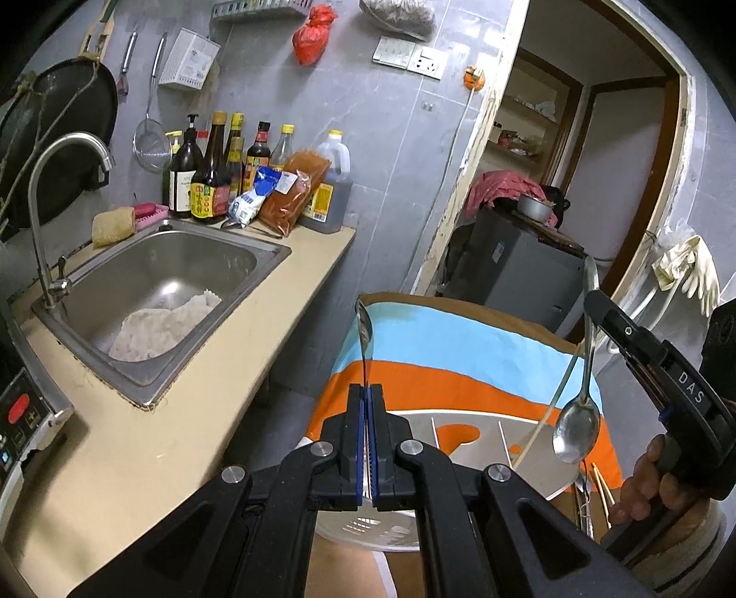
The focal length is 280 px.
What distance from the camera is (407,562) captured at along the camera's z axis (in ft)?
0.572

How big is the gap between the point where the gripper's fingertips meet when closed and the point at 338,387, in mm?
201

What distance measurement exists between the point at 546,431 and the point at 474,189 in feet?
6.104

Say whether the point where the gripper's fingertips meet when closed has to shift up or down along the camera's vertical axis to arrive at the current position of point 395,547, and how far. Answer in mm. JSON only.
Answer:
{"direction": "down", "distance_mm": 147}

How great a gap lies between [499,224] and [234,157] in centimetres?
113.2

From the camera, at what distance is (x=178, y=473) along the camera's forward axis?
18.2 centimetres

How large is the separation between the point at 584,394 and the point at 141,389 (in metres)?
0.396

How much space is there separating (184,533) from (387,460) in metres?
0.059

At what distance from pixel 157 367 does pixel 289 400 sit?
0.928 meters

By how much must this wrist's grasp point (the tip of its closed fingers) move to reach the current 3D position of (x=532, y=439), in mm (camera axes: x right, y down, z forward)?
(128, 55, 42)

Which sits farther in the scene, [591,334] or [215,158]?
[215,158]

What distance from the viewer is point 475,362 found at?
0.394 meters

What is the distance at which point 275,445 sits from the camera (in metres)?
0.958

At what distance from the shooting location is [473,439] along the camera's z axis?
18.9 centimetres

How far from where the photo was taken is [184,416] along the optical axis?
22.8 cm

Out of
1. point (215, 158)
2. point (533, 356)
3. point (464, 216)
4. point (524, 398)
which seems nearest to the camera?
point (524, 398)

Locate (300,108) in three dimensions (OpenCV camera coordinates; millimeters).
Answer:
(-163, -545, 566)

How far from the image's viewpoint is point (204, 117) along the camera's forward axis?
0.548 meters

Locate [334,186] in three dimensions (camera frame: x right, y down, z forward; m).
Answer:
(-0.066, -0.303, 0.591)

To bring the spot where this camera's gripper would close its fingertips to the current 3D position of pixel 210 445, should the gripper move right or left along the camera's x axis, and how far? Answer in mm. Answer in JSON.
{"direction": "left", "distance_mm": 142}

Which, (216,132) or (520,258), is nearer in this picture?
(216,132)

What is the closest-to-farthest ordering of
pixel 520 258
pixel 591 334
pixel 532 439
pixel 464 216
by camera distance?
pixel 591 334 → pixel 532 439 → pixel 520 258 → pixel 464 216

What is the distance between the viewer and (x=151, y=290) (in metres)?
0.511

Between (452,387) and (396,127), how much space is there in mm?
601

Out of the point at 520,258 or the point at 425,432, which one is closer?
the point at 425,432

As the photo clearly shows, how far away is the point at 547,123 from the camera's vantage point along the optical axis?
131.6 centimetres

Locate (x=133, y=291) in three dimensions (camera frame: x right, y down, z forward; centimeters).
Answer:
(-49.8, -6.3, 46.1)
